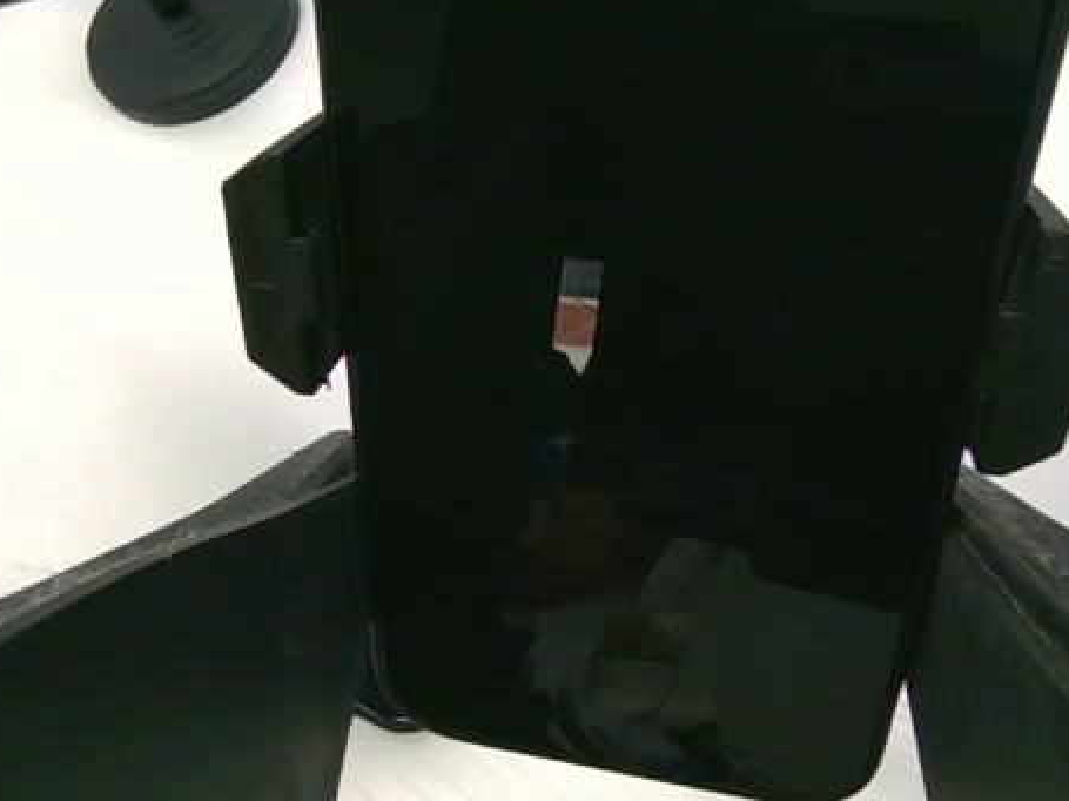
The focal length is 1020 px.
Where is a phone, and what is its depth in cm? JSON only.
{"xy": [691, 109], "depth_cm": 9.5}
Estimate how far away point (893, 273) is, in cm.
9.9
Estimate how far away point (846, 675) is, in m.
0.121
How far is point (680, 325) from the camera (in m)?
0.105
